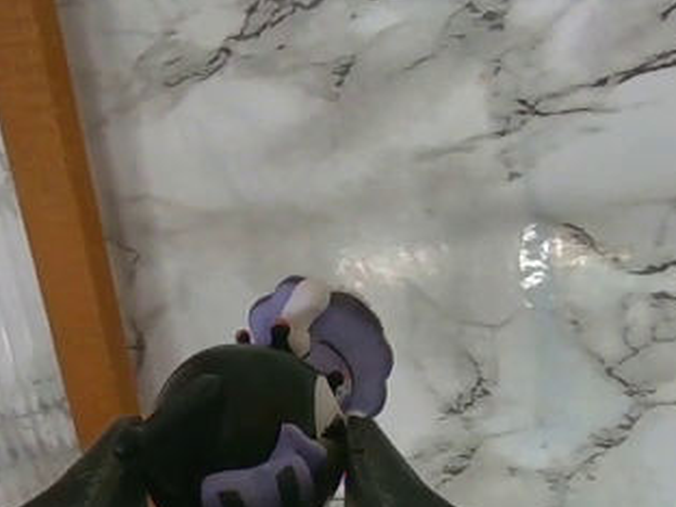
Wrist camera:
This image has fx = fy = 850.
Query: How far is point (490, 139) from me, looking through this camera?
(A) 18.7 centimeters
(B) 6.4 centimeters
(C) 9.2 centimeters
(D) 13.1 centimeters
Result: (A) 18.7 centimeters
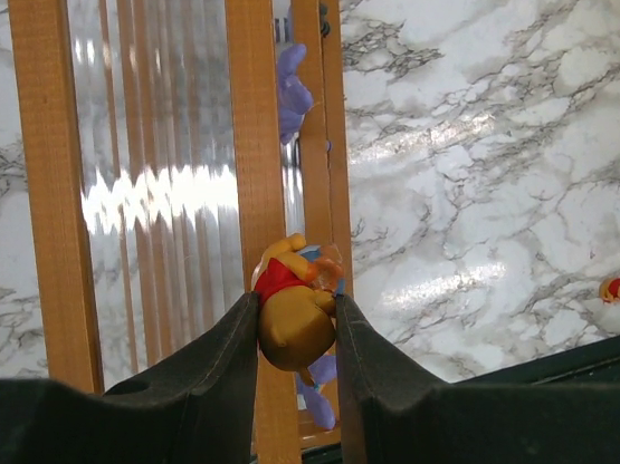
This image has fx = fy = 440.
Query: How far is point (427, 131) from me, looking through this camera?
(A) 83.4 centimeters
(B) 49.7 centimeters
(C) 29.6 centimeters
Result: (B) 49.7 centimeters
